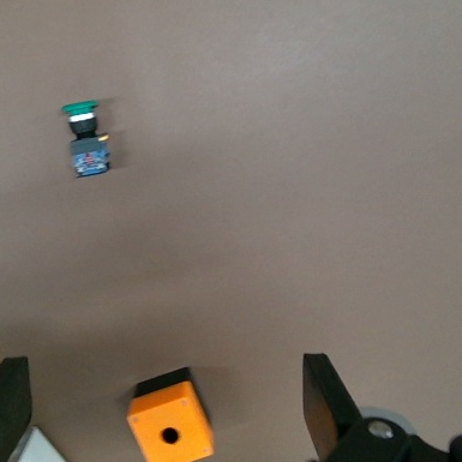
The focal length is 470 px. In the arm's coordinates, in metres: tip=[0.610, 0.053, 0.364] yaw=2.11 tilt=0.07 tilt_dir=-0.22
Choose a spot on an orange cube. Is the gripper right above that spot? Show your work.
Orange cube: at (168, 423)
Where the gripper would land: (200, 190)
Offset right in the picture: about -0.036 m
Offset up in the picture: about -0.250 m
Picture right, in the arm's axes = (cos(yaw), sin(yaw)) = (cos(2.11), sin(2.11)) = (-0.513, 0.858)
Picture up, in the arm's axes = (-sin(yaw), cos(yaw)) = (-0.858, -0.513)
Move = offset right * picture right + offset up * picture up = -0.036 * (-0.513, 0.858) + (-0.250) * (-0.858, -0.513) = (0.233, 0.097) m
Goal = tip + move = (0.610, 0.053) + (0.233, 0.097) = (0.843, 0.150) m
Distance to move = sqrt(0.233^2 + 0.097^2) = 0.252 m
Lined up (within 0.02 m)? 0.252 >= 0.02, so no
